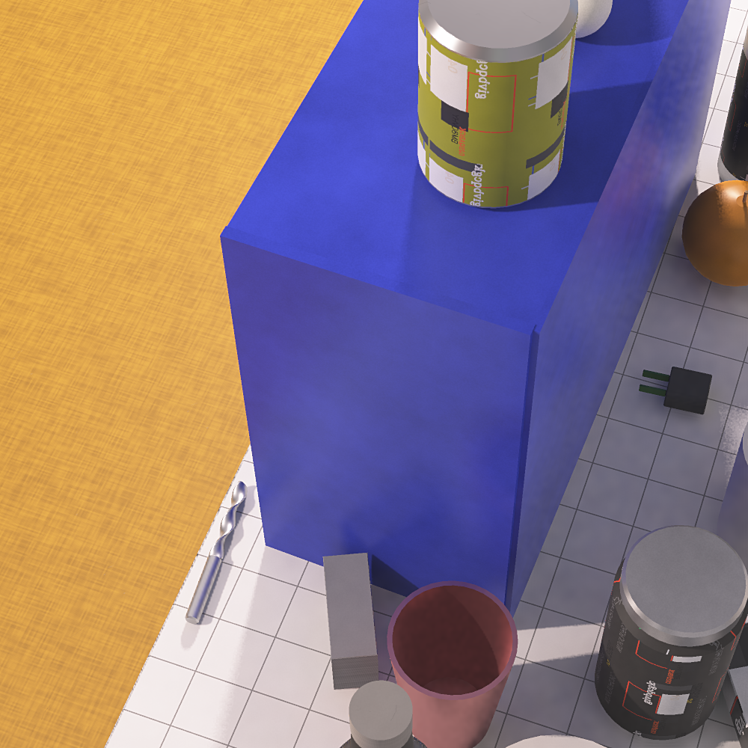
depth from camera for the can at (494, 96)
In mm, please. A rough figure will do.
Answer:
779
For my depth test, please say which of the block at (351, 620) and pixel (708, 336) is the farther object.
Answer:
pixel (708, 336)
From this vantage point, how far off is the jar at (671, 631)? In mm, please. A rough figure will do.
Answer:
908
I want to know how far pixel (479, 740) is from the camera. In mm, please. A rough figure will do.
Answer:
1018
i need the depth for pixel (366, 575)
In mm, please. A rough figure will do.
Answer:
1039
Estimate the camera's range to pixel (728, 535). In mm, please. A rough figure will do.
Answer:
1076
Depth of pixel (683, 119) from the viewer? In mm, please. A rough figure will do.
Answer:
1089
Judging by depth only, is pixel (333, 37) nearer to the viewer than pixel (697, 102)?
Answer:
No.
